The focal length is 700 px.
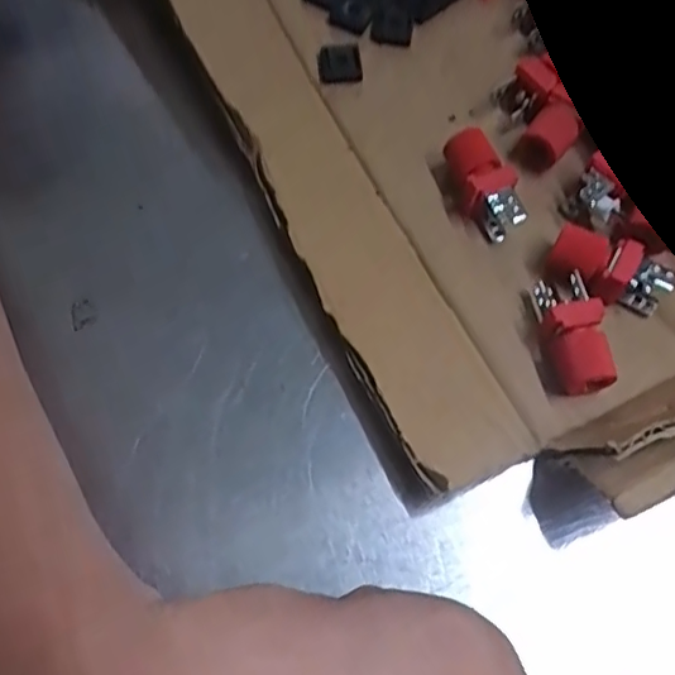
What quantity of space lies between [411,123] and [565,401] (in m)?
0.101

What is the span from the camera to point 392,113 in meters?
0.228

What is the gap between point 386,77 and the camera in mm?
235

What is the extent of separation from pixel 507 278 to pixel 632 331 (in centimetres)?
3.8

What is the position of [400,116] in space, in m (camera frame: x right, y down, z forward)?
(0.020, -0.071, 0.227)

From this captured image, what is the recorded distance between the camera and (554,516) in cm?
19.0

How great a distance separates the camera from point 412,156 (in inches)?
8.78

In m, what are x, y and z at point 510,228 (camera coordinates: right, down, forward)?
(0.052, -0.033, 0.210)

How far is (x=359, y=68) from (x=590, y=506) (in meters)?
0.156

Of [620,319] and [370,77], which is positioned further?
[370,77]

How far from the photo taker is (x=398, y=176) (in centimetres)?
22.0

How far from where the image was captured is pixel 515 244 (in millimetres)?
211

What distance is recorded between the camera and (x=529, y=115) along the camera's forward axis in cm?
22.3

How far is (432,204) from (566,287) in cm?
4.8

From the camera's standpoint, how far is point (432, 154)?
0.735 feet

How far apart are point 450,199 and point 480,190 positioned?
13 mm

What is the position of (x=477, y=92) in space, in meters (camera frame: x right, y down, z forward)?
(0.047, -0.082, 0.234)

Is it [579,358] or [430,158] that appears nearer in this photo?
[579,358]

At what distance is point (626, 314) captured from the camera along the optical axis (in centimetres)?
20.1
